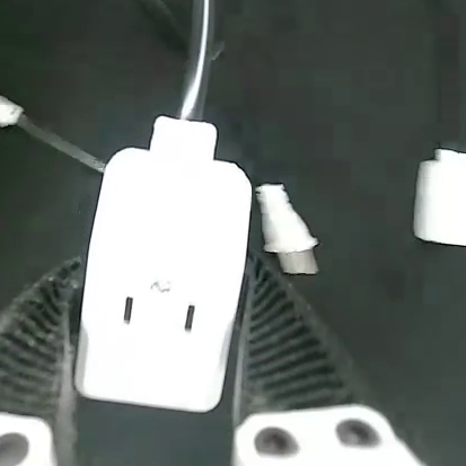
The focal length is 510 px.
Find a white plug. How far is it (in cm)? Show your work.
Position in the image: (455, 188)
Opposite edges: (450, 243), (459, 152)
Size in pixels = sqrt((459 - 450)**2 + (243 - 152)**2) = 91 px
Actual size ~ 5.9 cm
Distance from the camera = focal length * actual size / size in pixels = 510 * 5.9 / 91 = 33.1 cm
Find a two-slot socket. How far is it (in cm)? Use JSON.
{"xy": [129, 299], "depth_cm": 10.7}
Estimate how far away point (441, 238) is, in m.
0.334
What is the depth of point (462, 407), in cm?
35.5
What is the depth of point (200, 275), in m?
0.106
